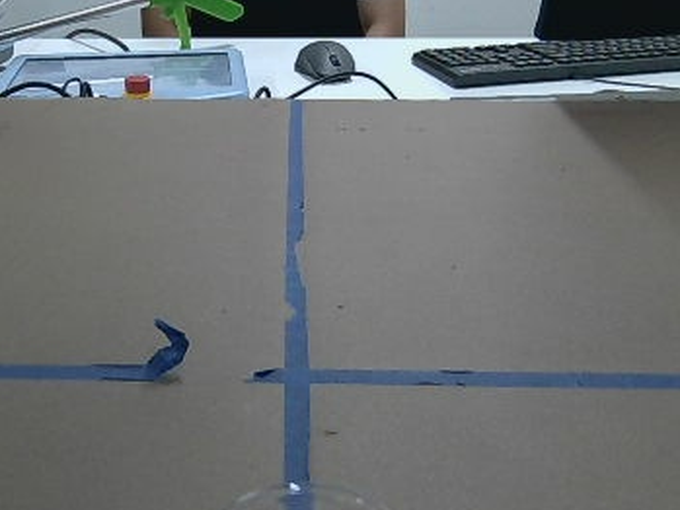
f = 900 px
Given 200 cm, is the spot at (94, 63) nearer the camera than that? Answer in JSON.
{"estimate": true}
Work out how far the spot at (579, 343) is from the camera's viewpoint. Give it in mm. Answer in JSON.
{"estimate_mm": 408}
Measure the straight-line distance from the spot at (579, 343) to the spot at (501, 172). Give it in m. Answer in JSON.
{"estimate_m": 0.210}
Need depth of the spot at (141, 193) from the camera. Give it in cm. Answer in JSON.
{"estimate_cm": 54.0}
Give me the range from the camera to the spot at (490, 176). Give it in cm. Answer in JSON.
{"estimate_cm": 58.8}
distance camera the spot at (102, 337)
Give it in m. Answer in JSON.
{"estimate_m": 0.393}
